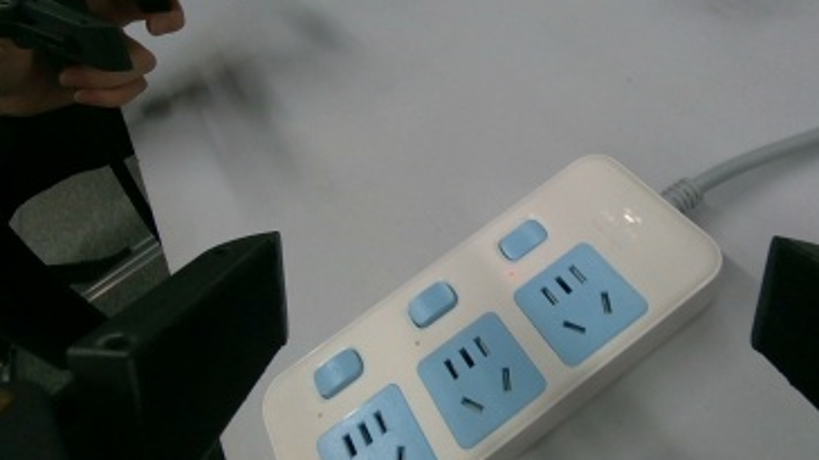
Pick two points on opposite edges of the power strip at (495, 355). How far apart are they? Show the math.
Physical size ≈ 7.2 cm
Endpoints: (430, 265), (549, 429)
Size in pixels = sqrt((549 - 430)^2 + (429 - 265)^2) = 203 px
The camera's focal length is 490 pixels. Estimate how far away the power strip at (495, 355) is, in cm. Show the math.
Depth = focal length * physical size / size in pixels = 490 * 7.2 / 203 = 17.4 cm
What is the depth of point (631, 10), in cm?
28.1
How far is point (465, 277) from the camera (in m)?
0.185
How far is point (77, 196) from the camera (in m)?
1.532
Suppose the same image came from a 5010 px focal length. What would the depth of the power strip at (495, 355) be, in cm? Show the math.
Depth = focal length * physical size / size in pixels = 5010 * 7.2 / 203 = 177.7 cm
